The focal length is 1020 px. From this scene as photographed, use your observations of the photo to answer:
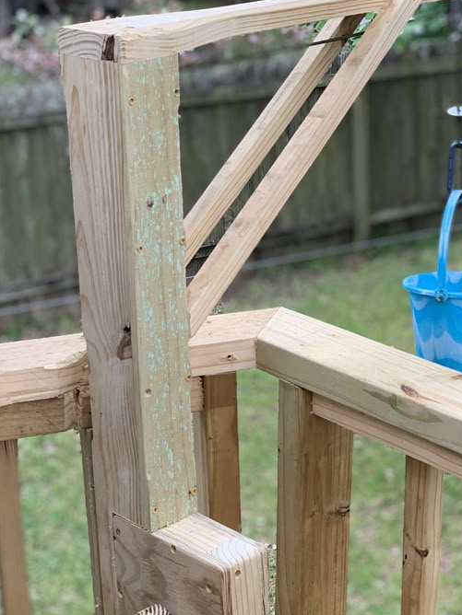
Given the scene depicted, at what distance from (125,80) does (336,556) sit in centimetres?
68

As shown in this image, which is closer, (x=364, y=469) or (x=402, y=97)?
(x=364, y=469)

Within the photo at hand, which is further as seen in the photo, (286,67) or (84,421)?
(286,67)

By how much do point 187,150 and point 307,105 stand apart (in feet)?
17.0

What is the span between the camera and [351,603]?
3.50m

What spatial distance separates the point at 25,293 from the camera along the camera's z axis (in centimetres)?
600

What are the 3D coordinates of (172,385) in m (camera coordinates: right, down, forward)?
(-0.06, 0.08, 1.11)

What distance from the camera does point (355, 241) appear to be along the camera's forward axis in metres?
7.07

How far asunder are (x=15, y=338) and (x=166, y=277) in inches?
188

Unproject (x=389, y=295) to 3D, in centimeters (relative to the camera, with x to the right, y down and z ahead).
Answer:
(91, -7, 586)

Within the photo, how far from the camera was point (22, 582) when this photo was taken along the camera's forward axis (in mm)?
1329

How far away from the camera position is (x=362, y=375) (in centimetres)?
117

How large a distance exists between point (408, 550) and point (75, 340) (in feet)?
1.56

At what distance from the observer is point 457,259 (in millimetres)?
6442

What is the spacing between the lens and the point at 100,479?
120 centimetres

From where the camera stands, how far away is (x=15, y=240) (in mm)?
5914

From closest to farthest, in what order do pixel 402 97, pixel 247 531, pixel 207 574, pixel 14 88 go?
pixel 207 574
pixel 247 531
pixel 14 88
pixel 402 97

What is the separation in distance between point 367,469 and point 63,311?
8.24 feet

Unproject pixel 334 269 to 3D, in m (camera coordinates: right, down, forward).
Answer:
(0.67, -0.25, 6.67)

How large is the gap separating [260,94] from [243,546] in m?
5.57

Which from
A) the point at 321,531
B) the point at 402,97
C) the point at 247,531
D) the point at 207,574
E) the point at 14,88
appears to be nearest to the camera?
the point at 207,574

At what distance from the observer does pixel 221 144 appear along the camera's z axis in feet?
21.1

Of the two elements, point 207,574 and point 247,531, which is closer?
point 207,574
